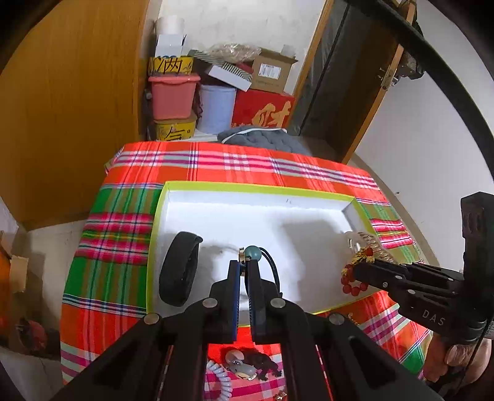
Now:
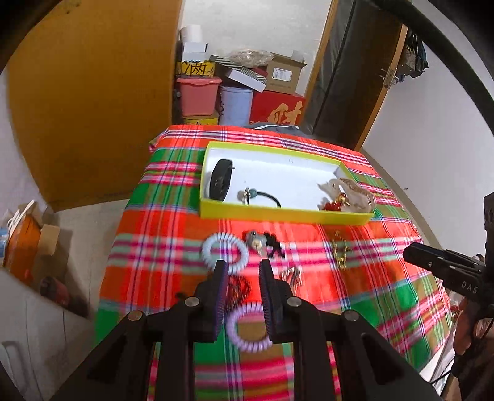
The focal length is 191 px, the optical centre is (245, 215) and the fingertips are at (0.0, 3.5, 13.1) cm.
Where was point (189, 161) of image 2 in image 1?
[139, 212]
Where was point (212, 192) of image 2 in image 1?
[165, 294]
